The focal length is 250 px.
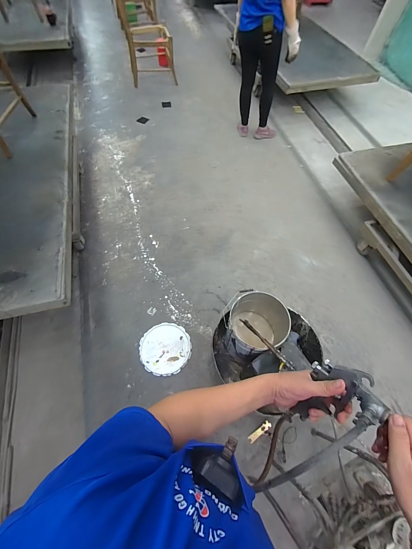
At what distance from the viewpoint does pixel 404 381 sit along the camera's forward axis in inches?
57.83

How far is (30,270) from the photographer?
1.275 m

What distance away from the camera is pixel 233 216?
2060 millimetres

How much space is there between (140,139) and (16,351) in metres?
2.080

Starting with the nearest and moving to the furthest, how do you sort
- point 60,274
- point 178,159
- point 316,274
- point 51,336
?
point 60,274, point 51,336, point 316,274, point 178,159

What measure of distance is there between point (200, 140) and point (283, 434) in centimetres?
247.3

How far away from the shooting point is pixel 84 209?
196.7 centimetres

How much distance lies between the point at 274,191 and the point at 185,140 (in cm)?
105.0

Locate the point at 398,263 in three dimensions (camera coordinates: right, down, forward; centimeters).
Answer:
(124.1, -6.8, 161.1)

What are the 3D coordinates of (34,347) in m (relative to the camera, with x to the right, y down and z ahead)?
(-1.008, 0.431, 1.467)

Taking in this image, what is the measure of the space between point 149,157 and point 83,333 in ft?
5.548

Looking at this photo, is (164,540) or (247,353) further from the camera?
(247,353)

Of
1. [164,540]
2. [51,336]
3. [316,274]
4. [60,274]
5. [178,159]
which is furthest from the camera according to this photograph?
[178,159]

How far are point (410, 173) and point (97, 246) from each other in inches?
84.81

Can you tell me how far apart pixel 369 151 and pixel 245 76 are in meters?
1.238

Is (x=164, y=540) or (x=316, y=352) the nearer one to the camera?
(x=164, y=540)

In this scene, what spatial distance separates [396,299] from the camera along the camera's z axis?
5.704 ft

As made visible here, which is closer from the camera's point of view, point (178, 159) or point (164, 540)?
point (164, 540)

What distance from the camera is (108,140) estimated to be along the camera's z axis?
242.8 cm

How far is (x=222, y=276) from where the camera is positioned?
5.750 feet

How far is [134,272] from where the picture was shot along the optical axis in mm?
1743

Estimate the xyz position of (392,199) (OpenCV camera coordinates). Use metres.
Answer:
(1.298, -0.521, 1.732)

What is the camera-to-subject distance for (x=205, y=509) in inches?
9.18
